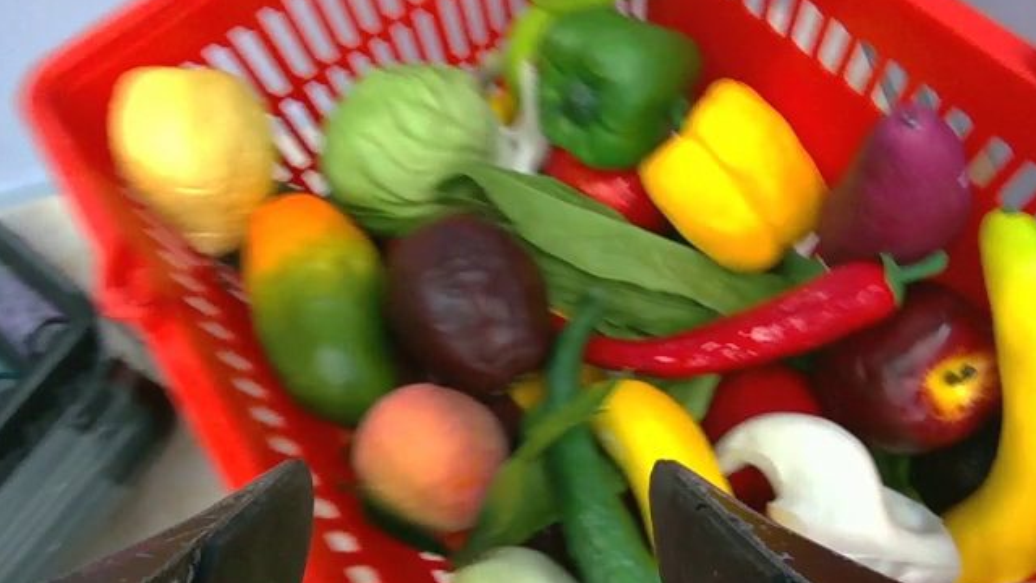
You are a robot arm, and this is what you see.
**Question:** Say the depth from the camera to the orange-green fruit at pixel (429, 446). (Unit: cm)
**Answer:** Depth: 28.3 cm.

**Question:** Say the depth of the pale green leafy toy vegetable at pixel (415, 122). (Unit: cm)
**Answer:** Depth: 33.5 cm.

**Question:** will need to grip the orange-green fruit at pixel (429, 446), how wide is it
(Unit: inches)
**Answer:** Just about 2.3 in.

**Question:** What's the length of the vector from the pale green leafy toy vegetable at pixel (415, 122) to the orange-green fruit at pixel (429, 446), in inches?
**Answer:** That's roughly 6.3 in.

